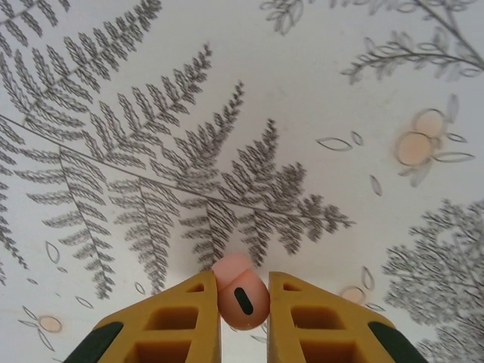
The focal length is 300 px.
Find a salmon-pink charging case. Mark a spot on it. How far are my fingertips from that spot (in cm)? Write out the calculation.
Where the fingertips would meet: at (244, 289), depth: about 9.4 cm
Salmon-pink charging case: at (244, 299), depth: about 8.4 cm
Forward = object depth - fingertip depth = 8.4 - 9.4 = -1.0 cm
Right of the fingertips: about 0.0 cm
Down from the fingertips: about -0.1 cm
Total distance = sqrt(forward^2 + right^2 + down^2) = sqrt((-1.0)^2 + 0.0^2 + (-0.1)^2) = 1.0 cm
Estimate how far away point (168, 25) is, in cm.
7.5
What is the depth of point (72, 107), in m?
0.084
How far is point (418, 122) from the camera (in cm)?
8.0
